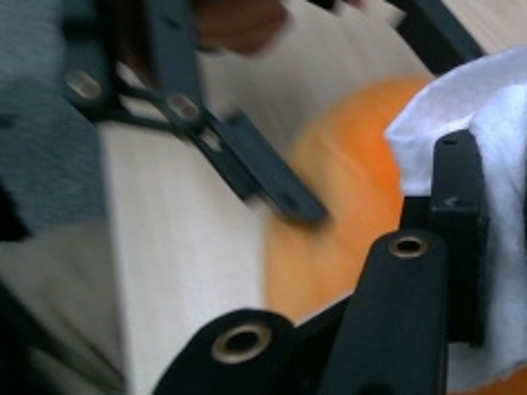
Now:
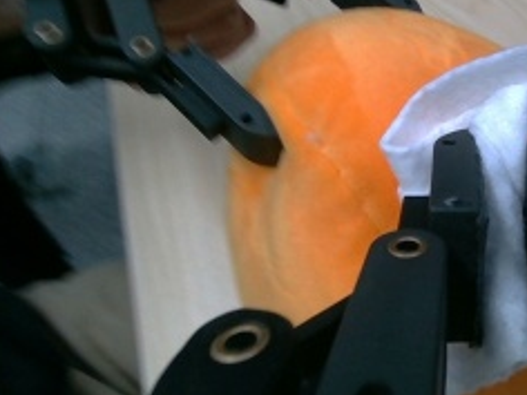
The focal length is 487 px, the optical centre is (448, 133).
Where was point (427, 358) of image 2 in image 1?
on the gripper
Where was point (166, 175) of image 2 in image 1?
[160, 149]
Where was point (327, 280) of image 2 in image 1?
hidden
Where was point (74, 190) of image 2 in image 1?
[15, 120]
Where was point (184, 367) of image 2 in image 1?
on the gripper
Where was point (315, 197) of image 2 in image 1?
hidden
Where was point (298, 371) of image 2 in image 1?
on the gripper
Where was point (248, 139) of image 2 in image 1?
moved
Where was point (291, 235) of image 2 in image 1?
hidden
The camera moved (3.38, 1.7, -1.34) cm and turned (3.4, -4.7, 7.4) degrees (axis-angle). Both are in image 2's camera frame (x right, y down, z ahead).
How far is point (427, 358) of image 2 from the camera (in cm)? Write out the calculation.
Match in image 1: it moves with the camera, so can't triangulate
Depth ≈ 4.9 cm
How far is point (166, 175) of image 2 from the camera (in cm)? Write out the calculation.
Match in image 1: (160, 149)
Lens distortion: small
With the camera's turn undone = (160, 149) rotated by (-3.4, 4.7, -7.4) degrees = (216, 210)
Disparity in x = 216 - 166 = 50 px
Pixels from centre = 216 - 448 = -232 px
Depth = (focal length · move right - pixels from centre · move ahead) / disparity = (487 · 3.38 - (-232) · (-1.34)) / 50 = (1646.06 - 310.88) / 50 = 1335.18 / 50 = 26.7 cm
